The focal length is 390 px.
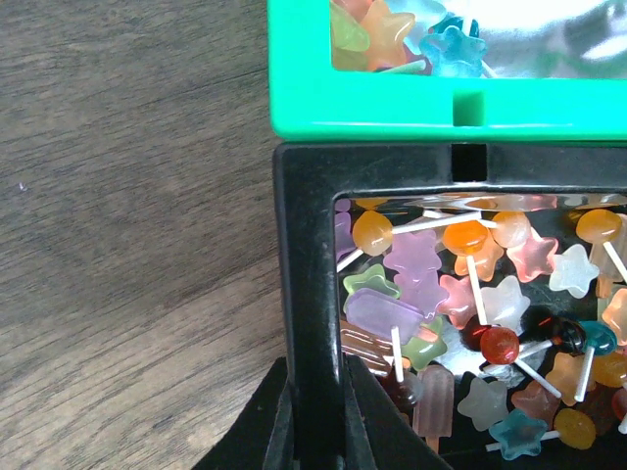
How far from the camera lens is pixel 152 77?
13.4 cm

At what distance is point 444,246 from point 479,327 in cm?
3.7

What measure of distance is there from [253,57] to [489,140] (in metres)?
0.097

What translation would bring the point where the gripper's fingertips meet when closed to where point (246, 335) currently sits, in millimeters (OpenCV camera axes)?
(-27, 1, 47)

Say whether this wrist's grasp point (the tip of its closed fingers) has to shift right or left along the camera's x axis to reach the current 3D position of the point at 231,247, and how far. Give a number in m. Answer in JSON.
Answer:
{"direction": "left", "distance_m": 0.032}

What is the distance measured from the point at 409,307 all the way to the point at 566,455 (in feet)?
0.294

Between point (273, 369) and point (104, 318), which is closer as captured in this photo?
point (273, 369)

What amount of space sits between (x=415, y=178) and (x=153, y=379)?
0.390 ft

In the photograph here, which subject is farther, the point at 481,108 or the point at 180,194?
the point at 180,194

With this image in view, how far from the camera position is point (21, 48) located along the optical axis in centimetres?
12.7

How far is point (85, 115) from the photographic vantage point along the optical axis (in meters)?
0.131

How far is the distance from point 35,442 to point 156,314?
59 millimetres

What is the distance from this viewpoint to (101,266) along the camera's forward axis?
13.3 cm

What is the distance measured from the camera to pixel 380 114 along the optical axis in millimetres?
69

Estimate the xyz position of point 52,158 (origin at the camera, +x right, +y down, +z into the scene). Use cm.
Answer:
(-9.0, -2.7, 12.9)

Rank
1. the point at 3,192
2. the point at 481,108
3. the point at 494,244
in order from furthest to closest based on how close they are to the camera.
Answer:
1. the point at 494,244
2. the point at 3,192
3. the point at 481,108

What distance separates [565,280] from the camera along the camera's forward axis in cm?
15.9

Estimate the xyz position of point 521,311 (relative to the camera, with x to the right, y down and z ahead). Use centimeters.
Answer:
(8.4, 3.0, 15.7)

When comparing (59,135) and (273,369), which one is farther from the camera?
(59,135)

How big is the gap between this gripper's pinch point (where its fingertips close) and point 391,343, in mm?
56

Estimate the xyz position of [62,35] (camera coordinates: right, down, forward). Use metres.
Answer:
(-0.087, -0.069, 0.129)

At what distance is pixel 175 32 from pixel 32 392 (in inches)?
5.30

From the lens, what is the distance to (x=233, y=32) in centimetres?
13.7

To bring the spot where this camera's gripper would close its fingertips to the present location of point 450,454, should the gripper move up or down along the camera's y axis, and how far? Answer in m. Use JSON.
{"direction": "down", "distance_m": 0.053}

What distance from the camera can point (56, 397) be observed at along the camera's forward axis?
0.434 ft

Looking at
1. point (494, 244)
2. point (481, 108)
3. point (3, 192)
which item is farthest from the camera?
point (494, 244)

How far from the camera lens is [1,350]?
0.129 m
